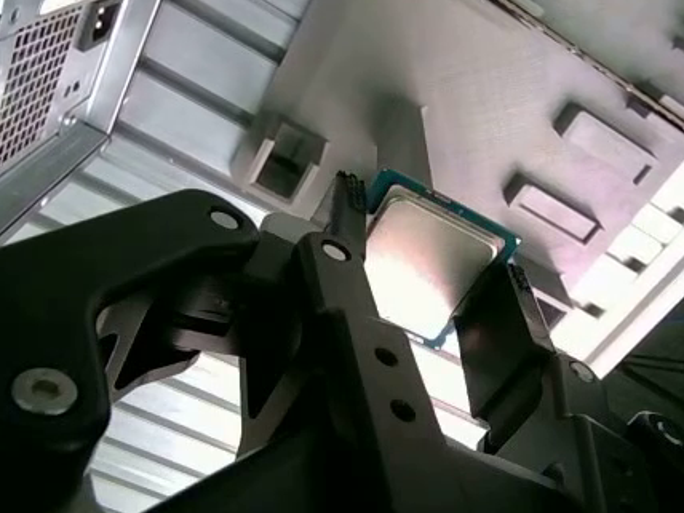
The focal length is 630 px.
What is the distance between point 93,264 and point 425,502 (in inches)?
2.15

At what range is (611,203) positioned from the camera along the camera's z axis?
14.22 inches

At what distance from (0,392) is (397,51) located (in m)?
0.295

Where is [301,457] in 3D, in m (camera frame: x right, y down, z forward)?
(-0.005, 0.025, 0.078)

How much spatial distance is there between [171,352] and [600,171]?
0.304 meters

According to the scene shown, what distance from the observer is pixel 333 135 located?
35.2 centimetres

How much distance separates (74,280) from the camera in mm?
85

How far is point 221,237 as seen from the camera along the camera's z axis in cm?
10.7

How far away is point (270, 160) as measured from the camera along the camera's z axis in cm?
34.0

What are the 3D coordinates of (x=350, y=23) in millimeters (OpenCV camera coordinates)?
(5, -117, 324)

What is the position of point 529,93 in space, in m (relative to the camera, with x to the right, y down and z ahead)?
(0.099, -0.086, 0.334)

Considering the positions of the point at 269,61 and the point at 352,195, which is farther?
the point at 269,61

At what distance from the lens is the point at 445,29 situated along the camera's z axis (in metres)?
0.322

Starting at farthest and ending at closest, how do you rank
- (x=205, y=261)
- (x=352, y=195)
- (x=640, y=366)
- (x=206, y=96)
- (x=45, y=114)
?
(x=640, y=366)
(x=206, y=96)
(x=45, y=114)
(x=352, y=195)
(x=205, y=261)

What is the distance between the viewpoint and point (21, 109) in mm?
258

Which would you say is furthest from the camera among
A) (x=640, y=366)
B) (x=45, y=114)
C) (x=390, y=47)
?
(x=640, y=366)

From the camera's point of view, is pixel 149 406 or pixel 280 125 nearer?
pixel 280 125

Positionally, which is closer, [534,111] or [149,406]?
[534,111]

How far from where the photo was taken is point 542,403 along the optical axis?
115 mm

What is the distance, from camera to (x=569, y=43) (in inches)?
12.52

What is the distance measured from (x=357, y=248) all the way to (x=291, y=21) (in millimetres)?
241

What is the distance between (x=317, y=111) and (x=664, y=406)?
1416 millimetres
